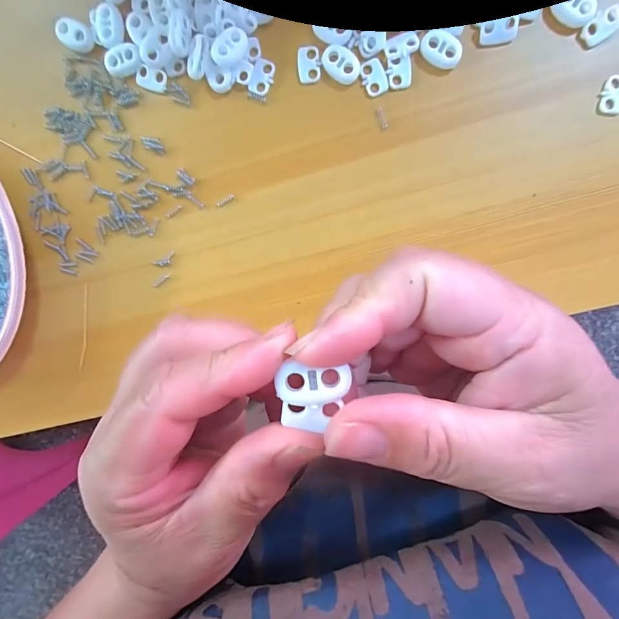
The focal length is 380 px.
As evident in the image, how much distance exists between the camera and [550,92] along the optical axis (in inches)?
7.98

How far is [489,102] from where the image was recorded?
0.205 m

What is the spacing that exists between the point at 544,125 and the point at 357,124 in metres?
0.101

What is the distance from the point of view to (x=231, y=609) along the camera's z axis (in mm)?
155

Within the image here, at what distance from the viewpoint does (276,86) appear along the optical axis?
0.705 feet

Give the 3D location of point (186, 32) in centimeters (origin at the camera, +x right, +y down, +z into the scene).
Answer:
(-6.9, -15.4, 21.0)

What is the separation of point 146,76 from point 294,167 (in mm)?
102

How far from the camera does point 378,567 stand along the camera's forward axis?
5.98 inches

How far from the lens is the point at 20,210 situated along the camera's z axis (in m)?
0.239

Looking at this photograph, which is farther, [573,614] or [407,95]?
[407,95]

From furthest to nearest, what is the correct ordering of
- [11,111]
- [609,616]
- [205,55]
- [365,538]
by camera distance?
[11,111] → [205,55] → [365,538] → [609,616]

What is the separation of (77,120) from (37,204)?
0.059m

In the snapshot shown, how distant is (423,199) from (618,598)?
0.189 m

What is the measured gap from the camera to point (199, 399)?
0.104 m

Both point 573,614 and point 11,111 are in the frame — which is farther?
point 11,111

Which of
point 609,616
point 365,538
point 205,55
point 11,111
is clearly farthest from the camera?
point 11,111

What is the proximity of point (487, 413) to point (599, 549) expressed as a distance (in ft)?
0.317

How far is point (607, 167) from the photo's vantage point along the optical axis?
20.6 centimetres

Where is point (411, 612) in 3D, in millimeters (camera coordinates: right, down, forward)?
(37, 112, 139)

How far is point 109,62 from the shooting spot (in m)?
0.217

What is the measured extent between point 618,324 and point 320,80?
2.684 feet

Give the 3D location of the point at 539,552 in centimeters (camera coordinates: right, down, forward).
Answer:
(8.8, 9.4, 14.5)
